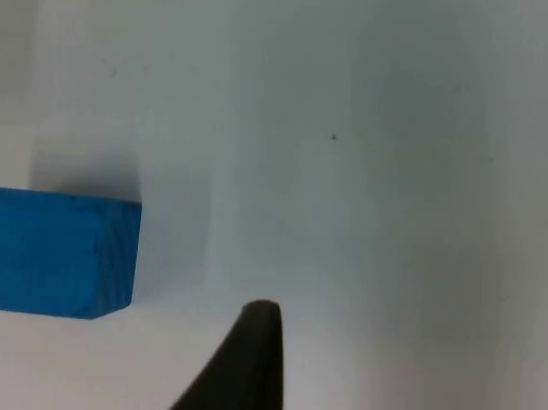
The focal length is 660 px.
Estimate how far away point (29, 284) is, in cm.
26.5
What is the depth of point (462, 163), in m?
0.311
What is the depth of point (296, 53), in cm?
32.2
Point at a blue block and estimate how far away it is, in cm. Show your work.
Location: (56, 253)
Edges: (50, 315), (64, 194)
Span in pixels = sqrt((64 - 50)^2 + (315 - 194)^2) = 122 px
Physical span ≈ 4.8 cm
Distance from the camera = focal length * physical span / span in pixels = 660 * 4.8 / 122 = 26.0 cm
